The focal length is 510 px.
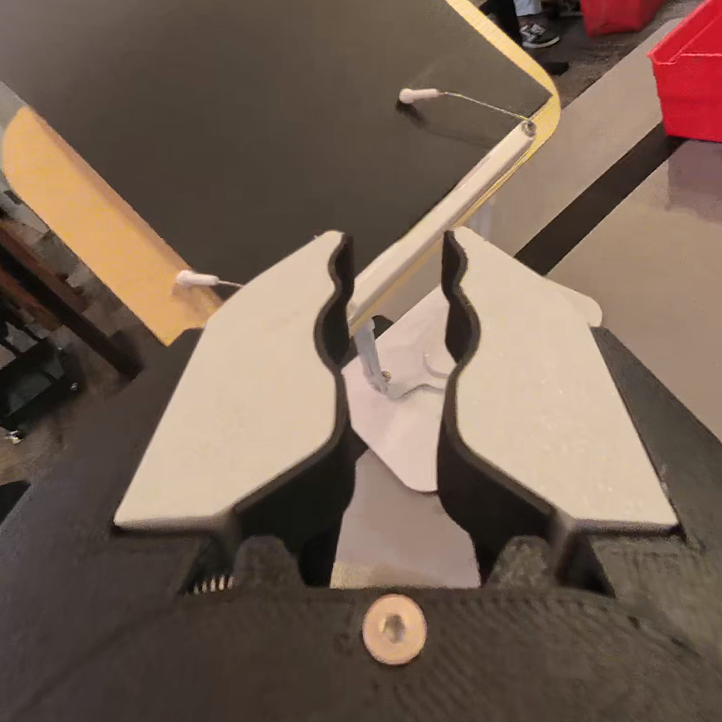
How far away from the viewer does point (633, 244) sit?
453 millimetres

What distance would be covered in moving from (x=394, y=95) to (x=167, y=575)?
346 millimetres

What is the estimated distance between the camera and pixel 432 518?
385mm

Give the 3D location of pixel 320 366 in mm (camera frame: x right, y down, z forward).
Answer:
(-6, 0, 86)

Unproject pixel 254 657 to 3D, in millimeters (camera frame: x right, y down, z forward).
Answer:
(-9, 26, 53)

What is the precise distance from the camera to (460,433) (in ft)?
0.25

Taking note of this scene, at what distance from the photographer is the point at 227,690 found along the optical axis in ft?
0.17

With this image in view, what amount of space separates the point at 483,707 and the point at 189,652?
2.7 cm

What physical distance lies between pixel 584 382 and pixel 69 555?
7.3 centimetres

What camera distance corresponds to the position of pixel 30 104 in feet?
0.97

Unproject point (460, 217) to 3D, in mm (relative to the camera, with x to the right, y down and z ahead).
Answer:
(70, -100, 330)

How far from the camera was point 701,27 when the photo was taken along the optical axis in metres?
0.49

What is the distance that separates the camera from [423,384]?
17.78 inches

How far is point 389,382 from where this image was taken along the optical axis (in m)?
0.47

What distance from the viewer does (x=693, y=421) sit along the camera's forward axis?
74 millimetres
